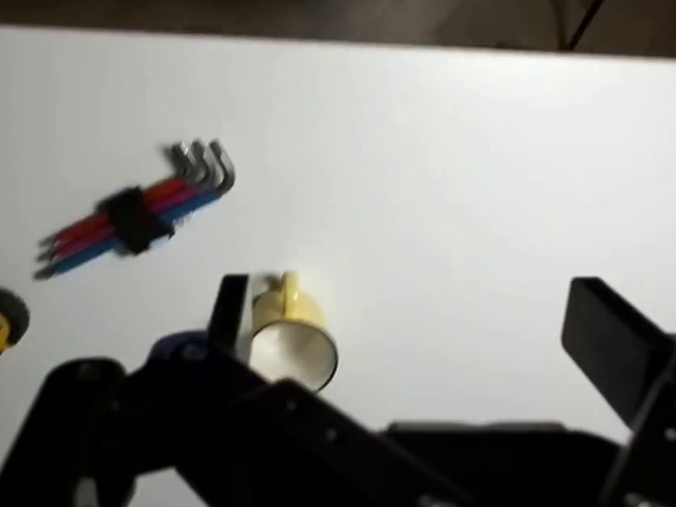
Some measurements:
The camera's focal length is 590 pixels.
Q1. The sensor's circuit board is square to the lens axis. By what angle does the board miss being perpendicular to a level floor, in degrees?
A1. 65

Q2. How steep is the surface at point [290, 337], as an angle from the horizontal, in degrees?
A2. 4

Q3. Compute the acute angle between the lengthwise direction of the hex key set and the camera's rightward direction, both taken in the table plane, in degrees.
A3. 34

